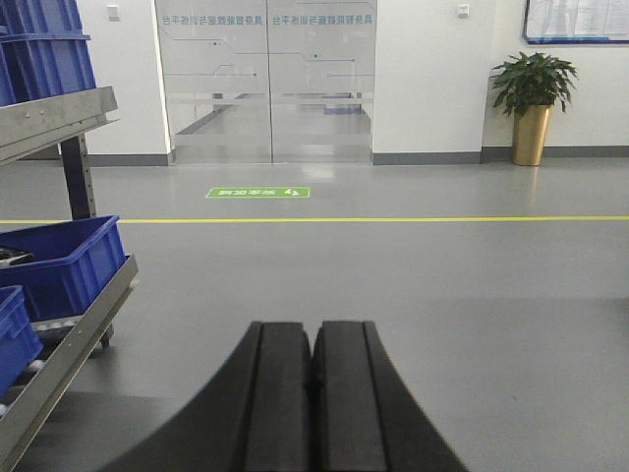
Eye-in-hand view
direct distance the metal rack @ (58, 345)–the surface at (142, 428) (feet):
1.2
direct distance the surface at (527, 430)–the surface at (439, 326) (feet):
1.7
direct distance the surface at (525, 95)–the surface at (418, 60) (feet):
3.0
direct distance the surface at (412, 311)–the surface at (586, 265) (feet):
3.2
